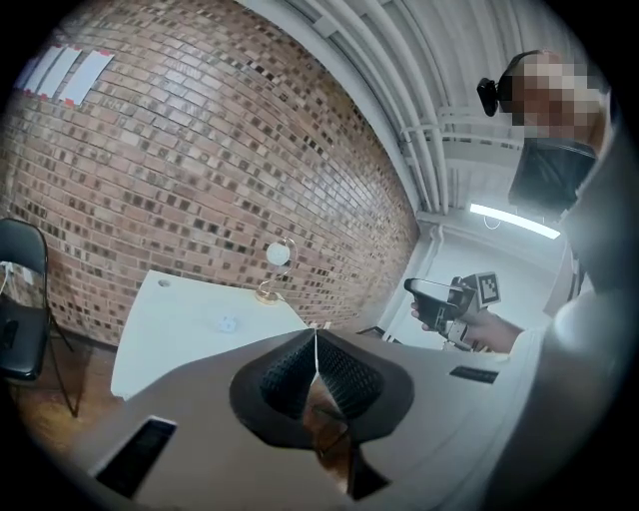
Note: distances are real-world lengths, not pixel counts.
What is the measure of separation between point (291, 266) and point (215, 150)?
2.821 ft

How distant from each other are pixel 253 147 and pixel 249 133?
0.079 meters

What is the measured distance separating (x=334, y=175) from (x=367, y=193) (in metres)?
0.478

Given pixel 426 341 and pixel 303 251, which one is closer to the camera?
pixel 303 251

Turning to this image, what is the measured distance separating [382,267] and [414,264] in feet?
4.801

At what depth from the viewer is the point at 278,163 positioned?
0.786 metres

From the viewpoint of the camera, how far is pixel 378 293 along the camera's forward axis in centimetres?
244.1

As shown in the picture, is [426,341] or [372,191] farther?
[426,341]

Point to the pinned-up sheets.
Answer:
(88, 78)

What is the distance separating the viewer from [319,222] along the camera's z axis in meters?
1.117

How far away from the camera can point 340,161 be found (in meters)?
1.045

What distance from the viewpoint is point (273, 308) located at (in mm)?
840

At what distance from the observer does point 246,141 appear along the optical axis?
0.637m

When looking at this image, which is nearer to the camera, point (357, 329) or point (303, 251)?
point (303, 251)

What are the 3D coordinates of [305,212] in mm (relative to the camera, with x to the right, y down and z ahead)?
(-65, -274, 1011)

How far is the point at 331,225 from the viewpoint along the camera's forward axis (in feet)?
3.963

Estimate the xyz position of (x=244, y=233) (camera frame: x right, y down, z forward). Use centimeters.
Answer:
(-40.1, -10.8, 80.9)

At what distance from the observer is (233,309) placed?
64.5 centimetres
